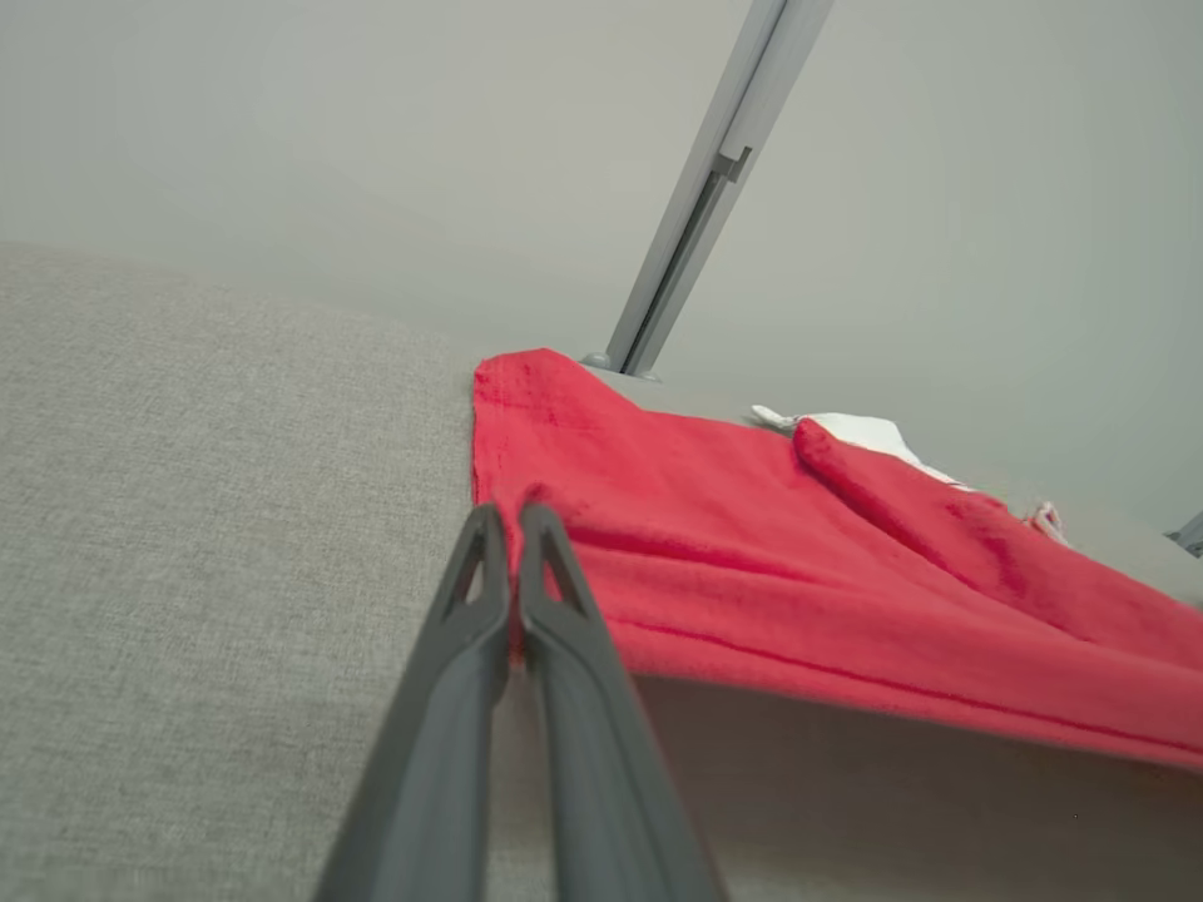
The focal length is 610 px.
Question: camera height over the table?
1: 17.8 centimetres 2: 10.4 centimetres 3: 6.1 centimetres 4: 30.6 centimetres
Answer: 1: 17.8 centimetres

